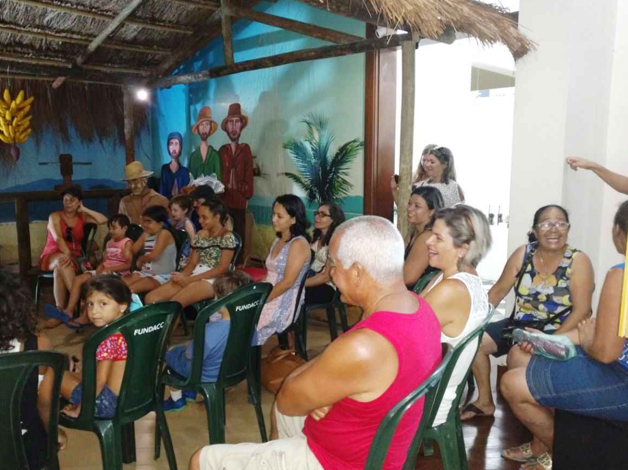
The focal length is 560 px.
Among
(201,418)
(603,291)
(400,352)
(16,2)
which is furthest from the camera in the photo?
(16,2)

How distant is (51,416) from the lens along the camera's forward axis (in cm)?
183

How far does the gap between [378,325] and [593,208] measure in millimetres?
2933

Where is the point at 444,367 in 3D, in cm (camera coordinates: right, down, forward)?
(36, 37, 157)

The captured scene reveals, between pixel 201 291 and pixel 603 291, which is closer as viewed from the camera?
pixel 603 291

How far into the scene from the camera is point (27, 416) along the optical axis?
1.81 metres

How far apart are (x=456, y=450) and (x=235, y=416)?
1.50 m

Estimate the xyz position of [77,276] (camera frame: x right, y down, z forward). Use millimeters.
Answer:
(-2079, 361, 4942)

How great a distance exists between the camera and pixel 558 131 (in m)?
3.62

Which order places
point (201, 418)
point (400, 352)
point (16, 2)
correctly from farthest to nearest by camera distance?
point (16, 2), point (201, 418), point (400, 352)

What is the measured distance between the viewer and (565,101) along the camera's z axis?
11.7 feet

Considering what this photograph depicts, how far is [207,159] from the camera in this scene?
26.1ft

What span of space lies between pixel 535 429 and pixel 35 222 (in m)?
7.70

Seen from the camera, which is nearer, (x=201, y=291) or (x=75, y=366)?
(x=75, y=366)

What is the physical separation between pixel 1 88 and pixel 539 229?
749 cm

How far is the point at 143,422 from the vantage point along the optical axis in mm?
3136

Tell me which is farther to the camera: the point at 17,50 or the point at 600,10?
the point at 17,50

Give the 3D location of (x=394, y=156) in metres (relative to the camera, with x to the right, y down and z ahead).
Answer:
(0.92, -0.89, 6.44)

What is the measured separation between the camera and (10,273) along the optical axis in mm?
1954

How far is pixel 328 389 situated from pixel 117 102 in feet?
27.6

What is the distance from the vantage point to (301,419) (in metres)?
2.05

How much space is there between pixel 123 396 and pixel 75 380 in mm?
278

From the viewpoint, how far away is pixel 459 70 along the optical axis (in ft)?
23.4
